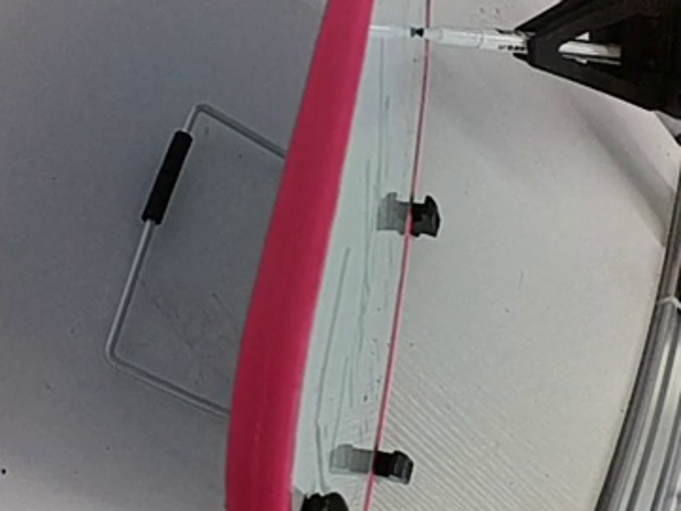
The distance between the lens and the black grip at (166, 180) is 32.6 cm.
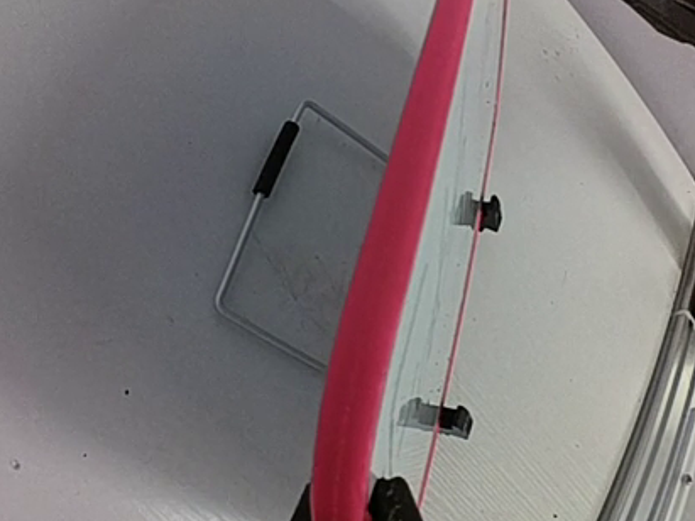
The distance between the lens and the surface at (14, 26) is 28.2 cm.
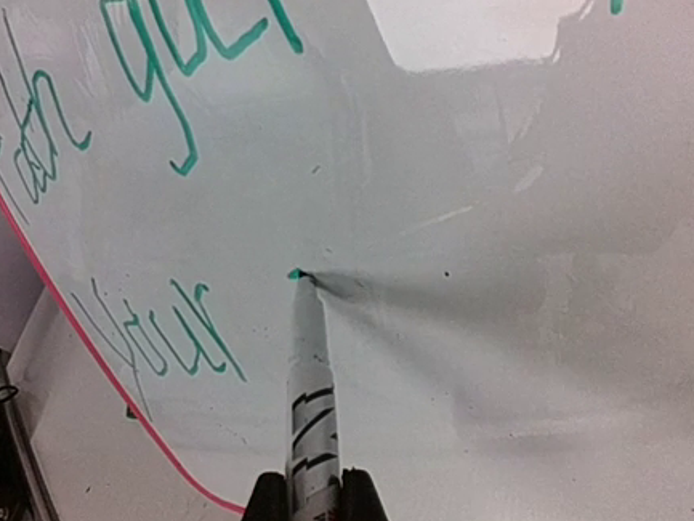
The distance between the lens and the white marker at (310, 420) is 10.4 cm.
